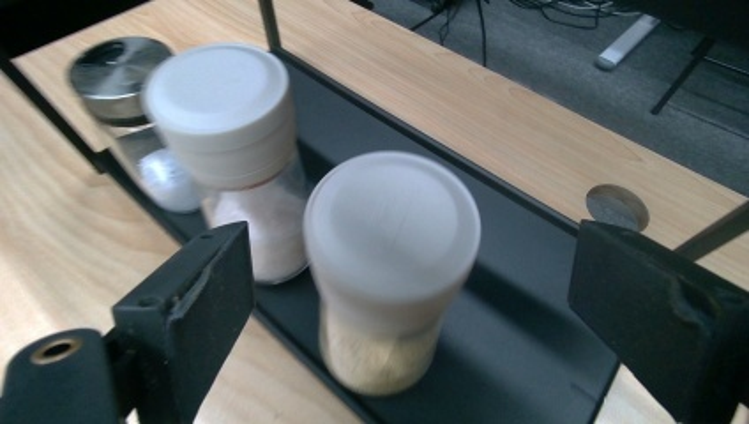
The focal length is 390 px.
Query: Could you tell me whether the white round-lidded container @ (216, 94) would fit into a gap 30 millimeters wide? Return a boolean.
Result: false
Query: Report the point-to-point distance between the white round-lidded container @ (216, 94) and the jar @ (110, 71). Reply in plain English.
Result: distance from the white round-lidded container @ (216, 94) to the jar @ (110, 71) is roughly 95 millimeters
